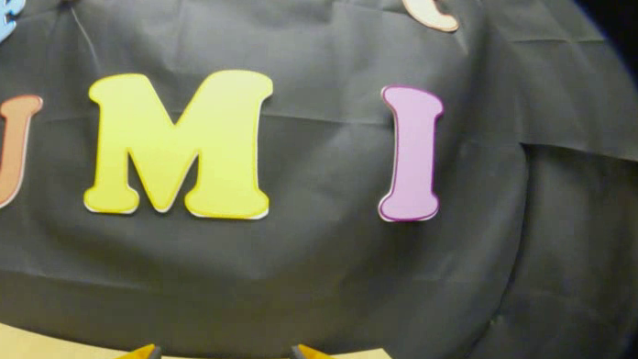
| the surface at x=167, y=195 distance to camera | 46.7 cm |
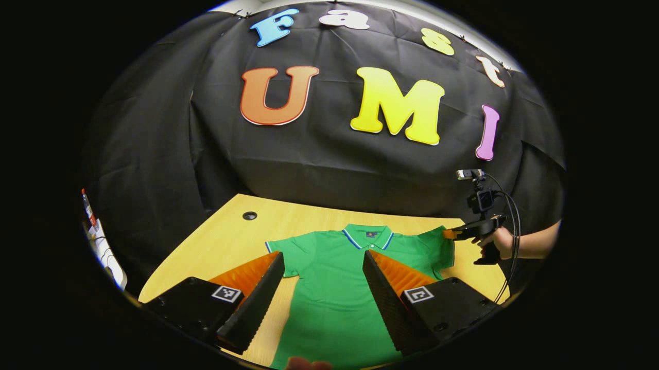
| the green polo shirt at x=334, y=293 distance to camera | 27.2 cm |
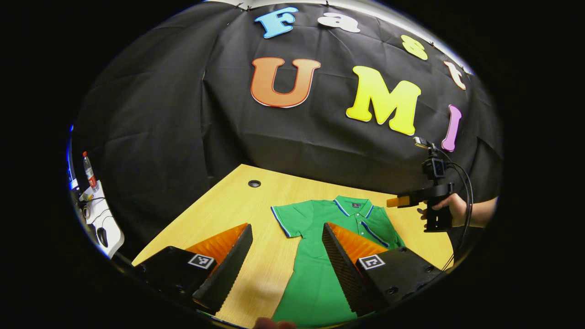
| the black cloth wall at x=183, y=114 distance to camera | 47.2 cm |
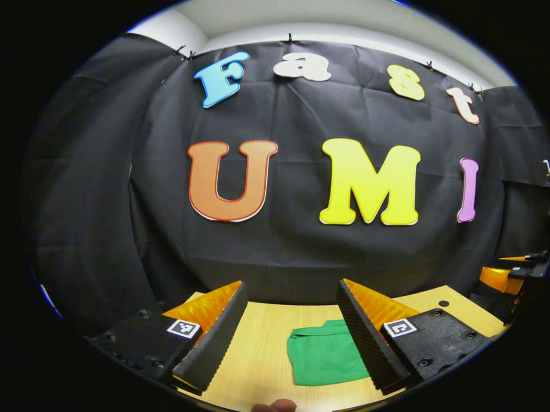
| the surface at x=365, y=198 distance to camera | 50.0 cm |
